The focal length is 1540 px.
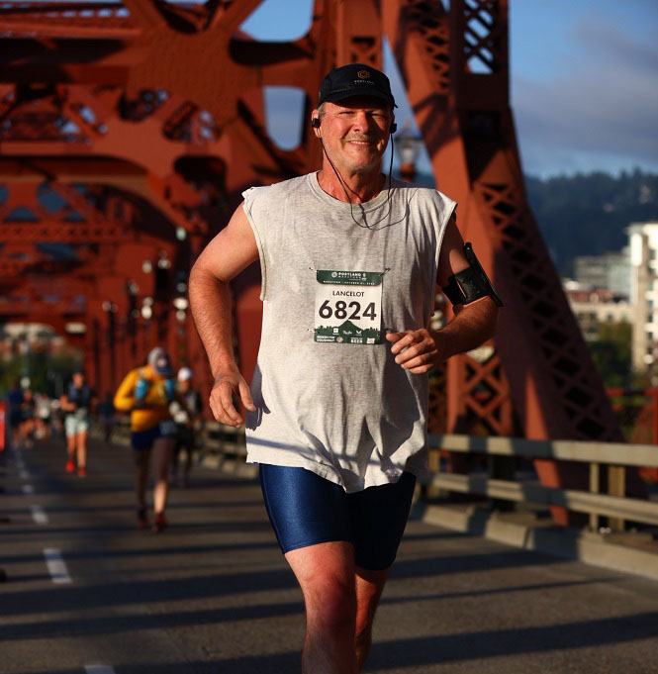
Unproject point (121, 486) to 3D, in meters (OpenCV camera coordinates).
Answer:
(-2.99, 2.15, 22.09)

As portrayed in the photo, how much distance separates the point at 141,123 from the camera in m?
23.8

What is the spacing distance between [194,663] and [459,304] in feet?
10.0

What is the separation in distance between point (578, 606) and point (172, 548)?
4440 mm

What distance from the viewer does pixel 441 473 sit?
48.8 ft

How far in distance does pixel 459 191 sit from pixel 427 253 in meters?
8.70

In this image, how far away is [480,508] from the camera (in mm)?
14242

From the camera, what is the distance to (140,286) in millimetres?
43906

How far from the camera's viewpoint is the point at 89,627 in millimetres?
8266

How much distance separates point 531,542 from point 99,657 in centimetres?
562

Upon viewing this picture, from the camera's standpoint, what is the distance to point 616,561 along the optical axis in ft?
35.2

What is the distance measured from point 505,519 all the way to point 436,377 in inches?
195

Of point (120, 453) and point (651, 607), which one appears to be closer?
point (651, 607)

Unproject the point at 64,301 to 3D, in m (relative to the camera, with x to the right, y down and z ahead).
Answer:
(-12.82, -1.73, 74.62)

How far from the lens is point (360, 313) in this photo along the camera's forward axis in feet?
14.9

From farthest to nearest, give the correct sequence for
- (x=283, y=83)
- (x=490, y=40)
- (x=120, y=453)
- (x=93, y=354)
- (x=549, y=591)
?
(x=93, y=354), (x=120, y=453), (x=283, y=83), (x=490, y=40), (x=549, y=591)

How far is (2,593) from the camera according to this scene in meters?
9.65

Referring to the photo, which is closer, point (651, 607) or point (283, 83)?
point (651, 607)

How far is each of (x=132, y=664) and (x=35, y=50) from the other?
1434 cm

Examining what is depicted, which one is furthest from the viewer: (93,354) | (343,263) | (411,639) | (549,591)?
(93,354)

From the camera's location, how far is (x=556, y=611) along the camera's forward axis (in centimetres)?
875

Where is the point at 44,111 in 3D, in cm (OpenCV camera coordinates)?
(-699, -553, 3769)

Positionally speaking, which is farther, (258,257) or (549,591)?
(549,591)
